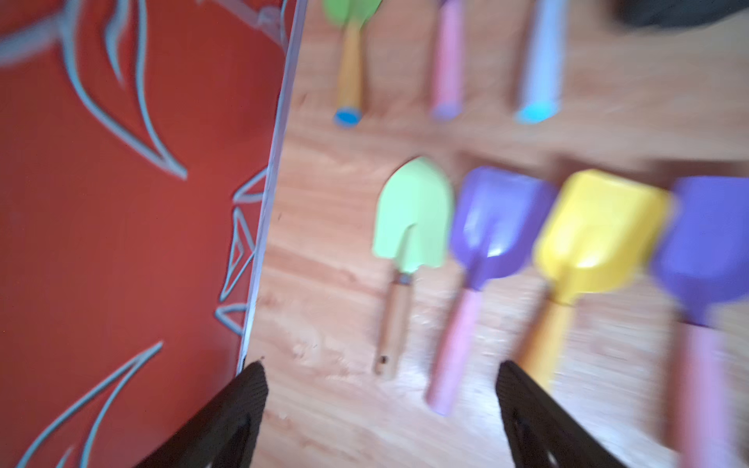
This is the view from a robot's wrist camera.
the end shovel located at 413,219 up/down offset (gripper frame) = 2.5 centimeters down
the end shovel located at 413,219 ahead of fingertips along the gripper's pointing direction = 17.6 centimeters
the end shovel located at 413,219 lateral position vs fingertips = 3.5 centimeters to the right
